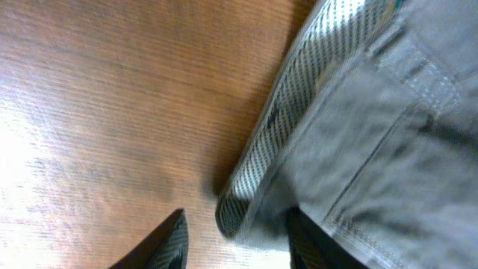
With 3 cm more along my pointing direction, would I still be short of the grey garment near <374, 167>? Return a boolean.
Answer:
False
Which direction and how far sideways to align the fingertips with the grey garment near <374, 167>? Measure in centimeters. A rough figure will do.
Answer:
6 cm to the right.
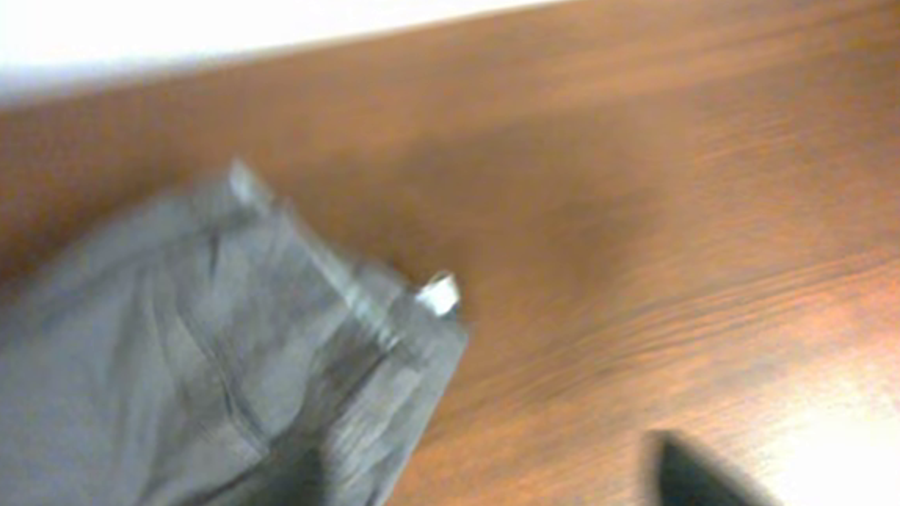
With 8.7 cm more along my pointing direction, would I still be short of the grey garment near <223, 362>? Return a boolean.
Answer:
True
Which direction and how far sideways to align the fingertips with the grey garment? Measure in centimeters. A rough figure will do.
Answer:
18 cm to the left.
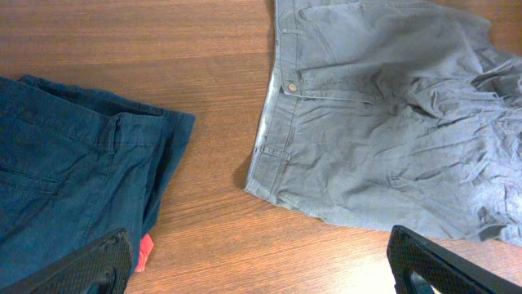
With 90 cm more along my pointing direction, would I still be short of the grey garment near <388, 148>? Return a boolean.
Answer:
False
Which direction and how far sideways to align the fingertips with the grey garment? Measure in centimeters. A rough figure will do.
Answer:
22 cm to the right.
